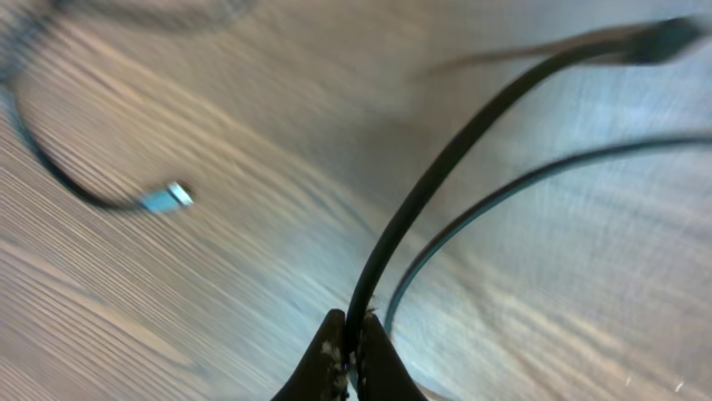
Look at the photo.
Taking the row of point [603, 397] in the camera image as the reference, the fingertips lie above it.
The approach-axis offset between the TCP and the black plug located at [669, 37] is 7.3 centimeters.
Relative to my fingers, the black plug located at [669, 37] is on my right.
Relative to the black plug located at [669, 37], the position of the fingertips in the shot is lower.
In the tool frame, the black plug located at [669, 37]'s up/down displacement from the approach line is 6.8 centimeters up.
